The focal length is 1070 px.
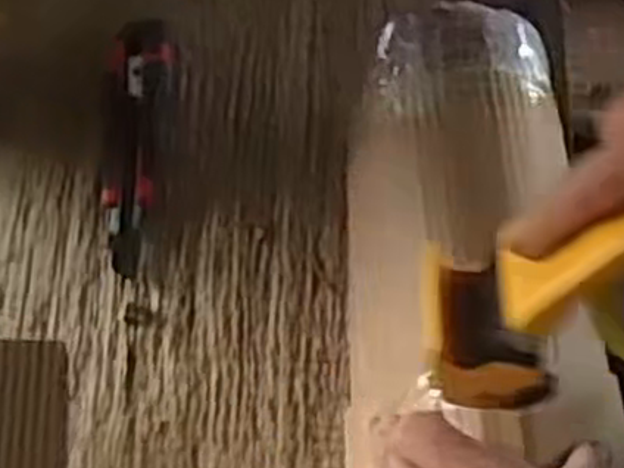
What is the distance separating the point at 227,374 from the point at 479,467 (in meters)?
0.233

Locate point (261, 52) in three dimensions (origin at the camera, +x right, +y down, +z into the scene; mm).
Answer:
(-35, -124, 738)

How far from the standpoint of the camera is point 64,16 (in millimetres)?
760

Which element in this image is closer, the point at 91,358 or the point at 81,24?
the point at 91,358

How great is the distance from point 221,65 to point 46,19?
5.14 inches

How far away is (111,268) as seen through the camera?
26.58 inches

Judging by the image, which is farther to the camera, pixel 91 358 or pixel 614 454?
pixel 91 358

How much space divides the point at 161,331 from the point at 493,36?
266mm

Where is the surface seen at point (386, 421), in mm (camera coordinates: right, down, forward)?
(37, 93, 525)

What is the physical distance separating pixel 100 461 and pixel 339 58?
1.029 ft

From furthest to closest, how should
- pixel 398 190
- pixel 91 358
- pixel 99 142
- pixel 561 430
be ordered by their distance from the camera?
pixel 99 142 > pixel 91 358 > pixel 398 190 > pixel 561 430

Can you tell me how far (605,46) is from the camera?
4.526 feet

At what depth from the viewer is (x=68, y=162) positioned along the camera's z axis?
2.337 ft

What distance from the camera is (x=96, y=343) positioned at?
65.5cm

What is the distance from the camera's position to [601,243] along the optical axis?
1.307 feet

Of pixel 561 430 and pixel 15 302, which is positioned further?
pixel 15 302

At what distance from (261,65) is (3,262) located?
0.709 ft

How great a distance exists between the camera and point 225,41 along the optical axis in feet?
2.429

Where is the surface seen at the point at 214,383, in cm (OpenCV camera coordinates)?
(-5.9, 9.0, 64.2)

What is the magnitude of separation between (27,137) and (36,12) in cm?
10.0

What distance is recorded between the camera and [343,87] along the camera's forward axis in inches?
28.85

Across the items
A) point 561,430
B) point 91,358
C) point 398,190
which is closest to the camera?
point 561,430

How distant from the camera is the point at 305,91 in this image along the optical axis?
0.733 metres
